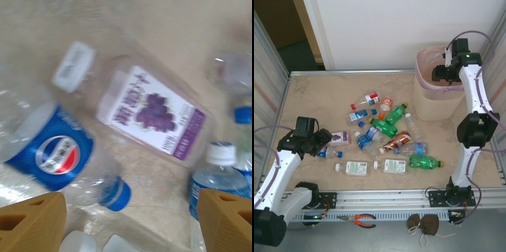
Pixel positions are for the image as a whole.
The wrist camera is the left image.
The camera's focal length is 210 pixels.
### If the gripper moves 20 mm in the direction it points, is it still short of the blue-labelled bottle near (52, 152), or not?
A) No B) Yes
B) Yes

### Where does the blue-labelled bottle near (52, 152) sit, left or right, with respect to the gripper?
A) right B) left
B) left

